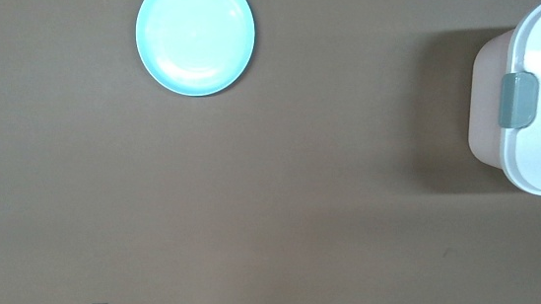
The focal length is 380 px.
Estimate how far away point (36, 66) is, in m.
0.62
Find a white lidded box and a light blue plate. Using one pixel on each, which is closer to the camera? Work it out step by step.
White lidded box: at (520, 109), depth ≈ 45.3 cm
Light blue plate: at (195, 33), depth ≈ 59.8 cm
Compare the depths: 45.3 < 59.8
Answer: white lidded box
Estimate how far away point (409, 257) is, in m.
0.66
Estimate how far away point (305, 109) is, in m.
0.62
